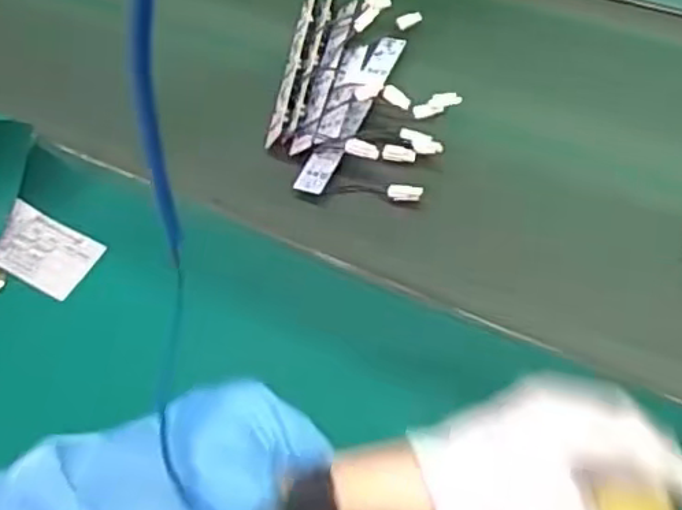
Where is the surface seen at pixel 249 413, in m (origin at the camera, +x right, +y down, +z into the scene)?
(-0.049, 0.081, 0.439)

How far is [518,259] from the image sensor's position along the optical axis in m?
0.58

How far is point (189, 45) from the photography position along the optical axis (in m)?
0.68

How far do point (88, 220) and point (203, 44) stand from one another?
18.8 cm

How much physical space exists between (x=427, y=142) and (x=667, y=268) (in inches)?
8.02

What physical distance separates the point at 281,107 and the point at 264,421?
0.31 m

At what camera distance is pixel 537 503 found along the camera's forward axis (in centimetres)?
39.6

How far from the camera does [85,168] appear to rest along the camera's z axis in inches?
24.55

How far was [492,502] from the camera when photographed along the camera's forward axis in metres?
0.40

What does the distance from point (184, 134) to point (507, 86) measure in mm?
293

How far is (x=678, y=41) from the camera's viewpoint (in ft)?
2.29

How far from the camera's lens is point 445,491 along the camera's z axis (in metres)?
0.40

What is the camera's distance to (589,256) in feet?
1.89

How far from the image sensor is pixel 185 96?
678 millimetres

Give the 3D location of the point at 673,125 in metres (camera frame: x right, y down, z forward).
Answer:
(0.278, -0.112, 0.628)

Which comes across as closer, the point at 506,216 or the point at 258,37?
the point at 506,216

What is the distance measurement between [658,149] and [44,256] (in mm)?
494

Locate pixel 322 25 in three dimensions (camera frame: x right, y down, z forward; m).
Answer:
(-0.018, -0.225, 0.715)

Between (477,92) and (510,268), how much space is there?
0.580 ft

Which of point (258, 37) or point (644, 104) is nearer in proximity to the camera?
point (644, 104)
